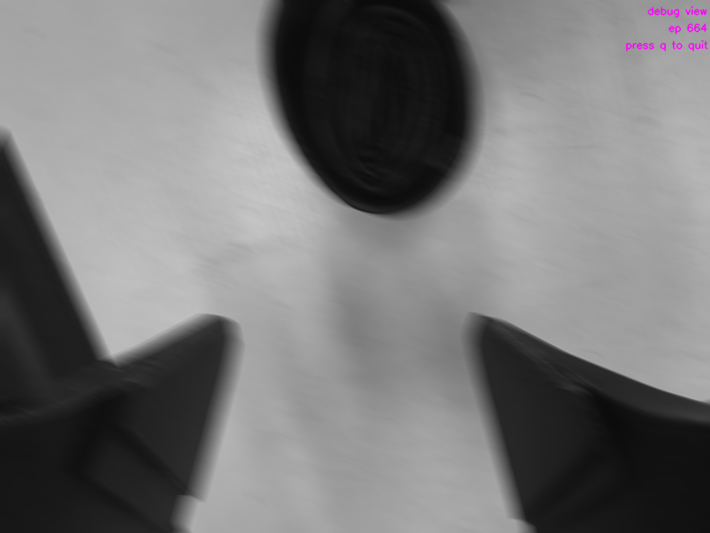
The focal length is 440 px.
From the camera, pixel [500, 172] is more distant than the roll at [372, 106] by 4 centimeters.
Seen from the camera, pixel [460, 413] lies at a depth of 24 centimeters.
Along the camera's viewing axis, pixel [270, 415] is 26 centimeters out.
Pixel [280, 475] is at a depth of 26 centimeters.
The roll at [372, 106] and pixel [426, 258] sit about 9 centimeters from each other.
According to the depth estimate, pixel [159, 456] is 9 centimeters from the camera.
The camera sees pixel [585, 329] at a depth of 22 centimeters.
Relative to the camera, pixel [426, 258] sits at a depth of 23 centimeters.
